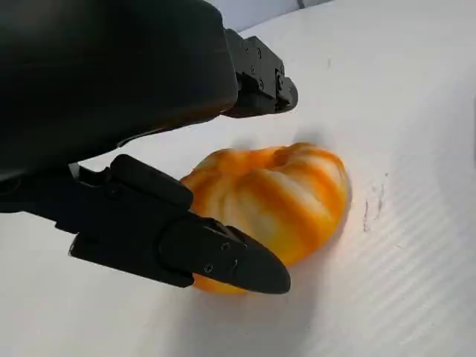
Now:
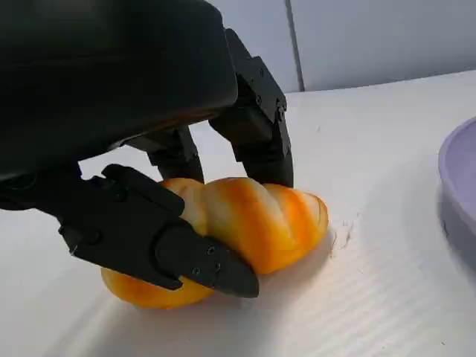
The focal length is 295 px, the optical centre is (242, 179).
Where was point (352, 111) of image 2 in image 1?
[364, 28]
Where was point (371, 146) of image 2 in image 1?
[392, 77]
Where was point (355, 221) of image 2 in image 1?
[385, 182]
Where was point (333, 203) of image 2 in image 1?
[359, 162]
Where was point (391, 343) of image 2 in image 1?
[437, 324]
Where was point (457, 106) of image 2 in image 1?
out of view
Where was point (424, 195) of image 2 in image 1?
[459, 139]
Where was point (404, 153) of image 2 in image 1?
[431, 81]
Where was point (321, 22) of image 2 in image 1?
out of view
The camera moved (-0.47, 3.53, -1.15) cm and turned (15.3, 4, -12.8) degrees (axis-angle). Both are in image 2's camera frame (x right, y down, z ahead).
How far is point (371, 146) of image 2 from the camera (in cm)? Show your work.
Same point in image 1: (392, 77)
Lens distortion: small
Corrected for the turn = (392, 77) rotated by (-15.3, -4, 12.8) degrees = (371, 191)
Parallax in y = 191 - 146 = 45 px
Pixels from centre = 191 - 179 = 12 px
Depth = (focal length × move down - pixels from centre × move ahead) / parallax = (295 × 3.53 - 12 × (-1.15)) / 45 = (1041.35 - (-13.8)) / 45 = 1055.15 / 45 = 23.4 cm
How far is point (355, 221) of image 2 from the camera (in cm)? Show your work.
Same point in image 1: (385, 182)
Lens distortion: small
Corrected for the turn = (385, 182) rotated by (-15.3, -4, 12.8) degrees = (354, 292)
Parallax in y = 292 - 221 = 71 px
Pixels from centre = 292 - 179 = 113 px
Depth = (focal length × move down - pixels from centre × move ahead) / parallax = (295 × 3.53 - 113 × (-1.15)) / 71 = (1041.35 - (-129.95)) / 71 = 1171.3 / 71 = 16.5 cm
